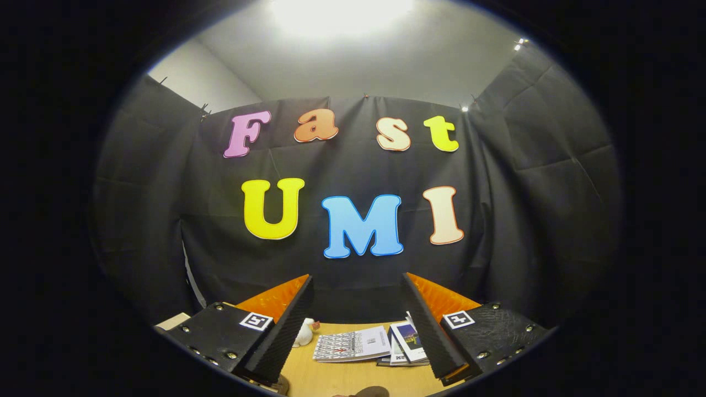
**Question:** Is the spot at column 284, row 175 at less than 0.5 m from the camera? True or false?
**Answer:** False

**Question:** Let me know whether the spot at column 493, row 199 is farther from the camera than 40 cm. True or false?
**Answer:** True

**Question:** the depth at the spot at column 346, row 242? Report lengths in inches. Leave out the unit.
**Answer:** 30

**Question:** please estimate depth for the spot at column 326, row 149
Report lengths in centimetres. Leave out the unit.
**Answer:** 85

